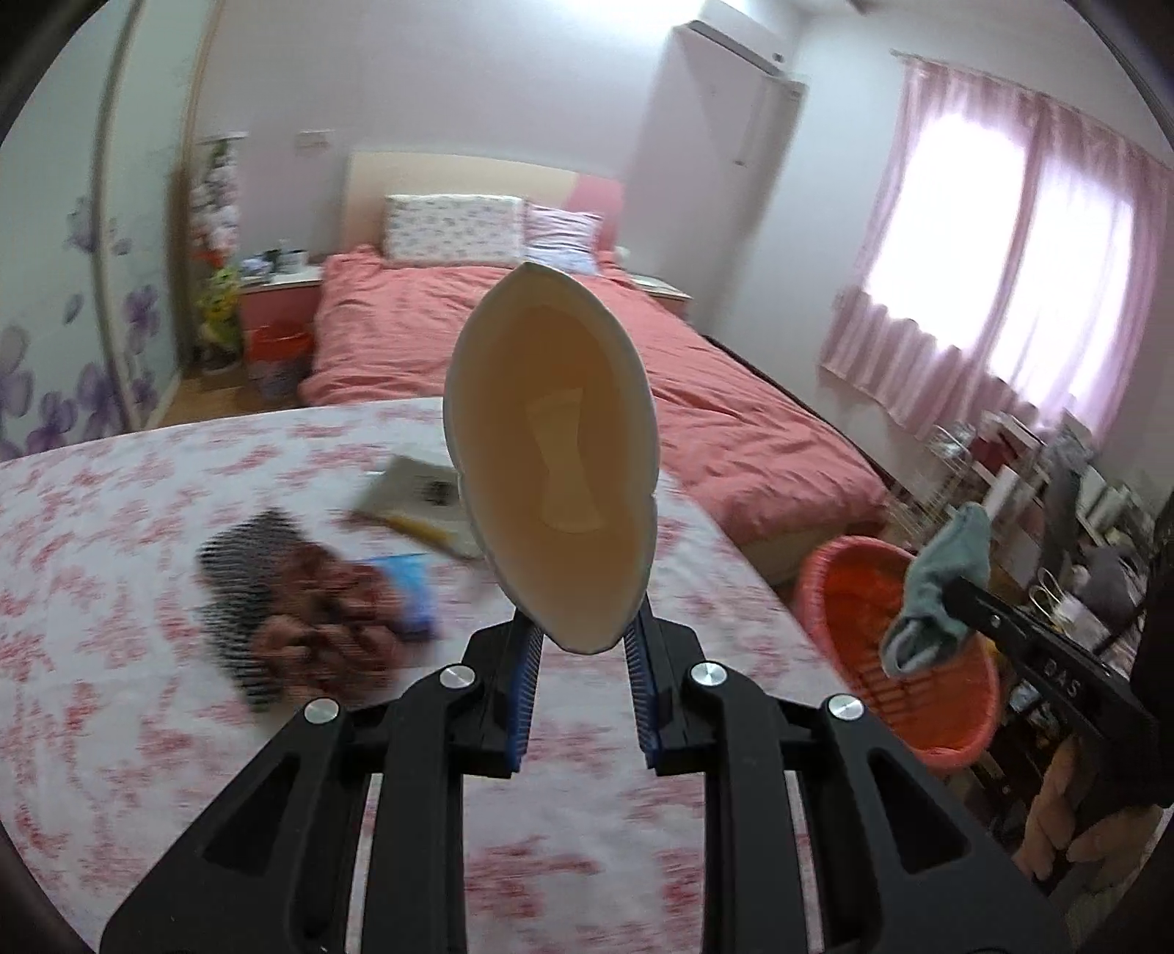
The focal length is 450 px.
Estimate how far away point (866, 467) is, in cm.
120.1
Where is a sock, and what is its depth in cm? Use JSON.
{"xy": [936, 588], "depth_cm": 17.3}
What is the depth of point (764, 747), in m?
0.055
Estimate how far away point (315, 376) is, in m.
0.988
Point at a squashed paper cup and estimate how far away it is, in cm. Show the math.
Position in the image: (552, 463)
Edge pixels: (458, 483), (657, 435)
Apparent size = √((657 - 458)² + (483 - 435)²) = 205 px
Real size ≈ 4.3 cm
Distance = focal length · real size / apparent size = 450 · 4.3 / 205 = 9.4 cm
